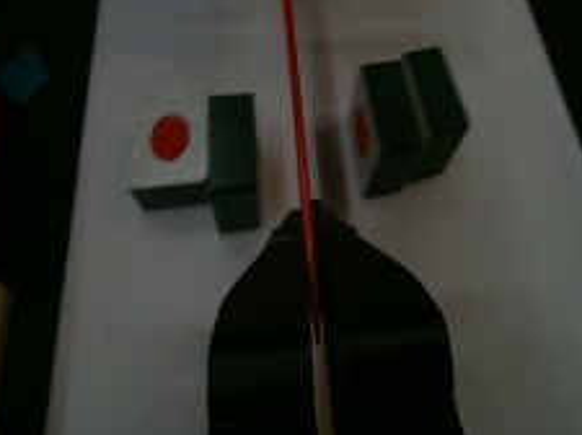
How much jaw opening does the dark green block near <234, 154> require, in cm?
1.6 centimeters.
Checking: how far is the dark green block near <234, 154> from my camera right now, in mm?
152 millimeters.
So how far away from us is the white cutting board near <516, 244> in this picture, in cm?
18.5 centimeters.
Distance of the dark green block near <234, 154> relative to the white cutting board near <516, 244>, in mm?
134 millimeters.
